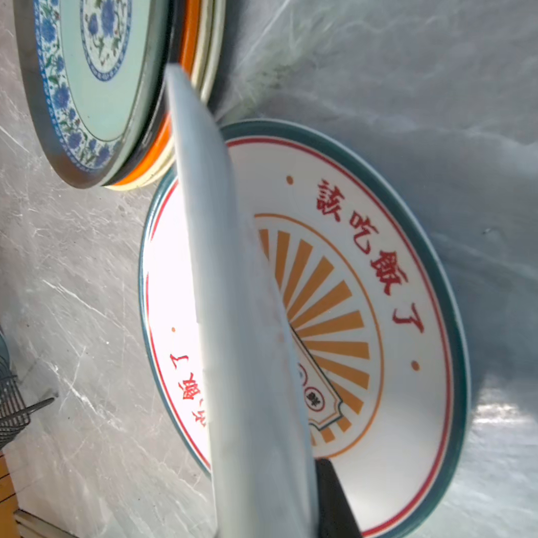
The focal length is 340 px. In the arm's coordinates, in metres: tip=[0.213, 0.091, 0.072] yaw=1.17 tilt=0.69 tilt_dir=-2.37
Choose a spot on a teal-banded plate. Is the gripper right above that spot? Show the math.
Teal-banded plate: pixel (381, 350)
Spot straight below the gripper: (369, 392)
Gap right in the image ≈ 0.004 m
Gap up in the image ≈ 0.018 m
Image right, in the arm's axes = (cos(yaw), sin(yaw)) = (cos(1.17), sin(1.17)) = (0.390, 0.921)
Image up, in the arm's axes = (-sin(yaw), cos(yaw)) = (-0.921, 0.390)
Move = gap right × image right + gap up × image up = 0.004 × (0.390, 0.921) + 0.018 × (-0.921, 0.390) = (-0.015, 0.011) m
New position = tip + move = (0.213, 0.091) + (-0.015, 0.011) = (0.198, 0.102) m
Distance to move = √((-0.015)² + 0.011²) = 0.019 m
Lined up (within 0.02 m)? 0.019 < 0.02, so yes
